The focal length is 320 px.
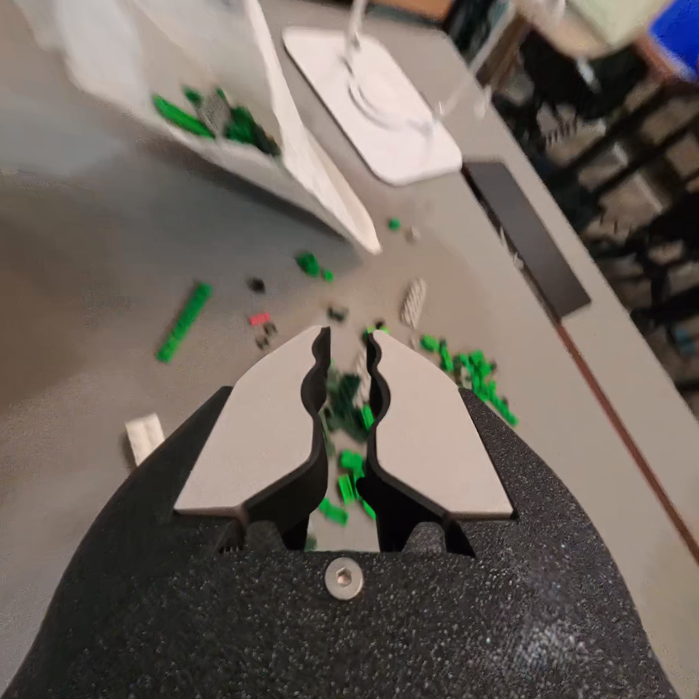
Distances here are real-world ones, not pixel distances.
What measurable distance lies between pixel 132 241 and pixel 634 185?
3.881m

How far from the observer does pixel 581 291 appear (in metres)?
0.445

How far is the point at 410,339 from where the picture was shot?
0.298 m

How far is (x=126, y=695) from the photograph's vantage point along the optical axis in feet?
0.123

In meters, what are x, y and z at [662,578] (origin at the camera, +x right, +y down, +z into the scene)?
(0.311, 0.228, 0.315)

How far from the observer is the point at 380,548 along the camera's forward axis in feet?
0.723

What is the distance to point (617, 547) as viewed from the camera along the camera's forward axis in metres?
0.306

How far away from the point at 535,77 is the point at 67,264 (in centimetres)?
225.3

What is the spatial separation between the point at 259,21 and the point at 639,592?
0.518 meters

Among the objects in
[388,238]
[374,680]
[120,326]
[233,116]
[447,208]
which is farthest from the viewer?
[447,208]

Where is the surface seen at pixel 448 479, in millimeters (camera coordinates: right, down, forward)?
(21, 28, 68)

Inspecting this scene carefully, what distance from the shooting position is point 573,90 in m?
1.634

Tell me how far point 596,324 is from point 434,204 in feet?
0.892

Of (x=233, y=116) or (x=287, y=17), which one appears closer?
(x=233, y=116)

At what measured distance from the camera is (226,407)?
0.086m

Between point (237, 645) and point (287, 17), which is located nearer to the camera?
point (237, 645)

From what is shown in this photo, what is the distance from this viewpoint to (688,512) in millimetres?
367

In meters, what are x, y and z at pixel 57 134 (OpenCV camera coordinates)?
(-0.211, -0.155, 0.235)

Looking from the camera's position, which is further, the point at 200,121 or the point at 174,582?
the point at 200,121

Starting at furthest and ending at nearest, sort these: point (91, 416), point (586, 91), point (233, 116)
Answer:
point (586, 91), point (233, 116), point (91, 416)

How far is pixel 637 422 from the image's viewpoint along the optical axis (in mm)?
390

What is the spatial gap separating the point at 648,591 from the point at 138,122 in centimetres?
61.9

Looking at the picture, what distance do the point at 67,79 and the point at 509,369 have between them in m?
0.457
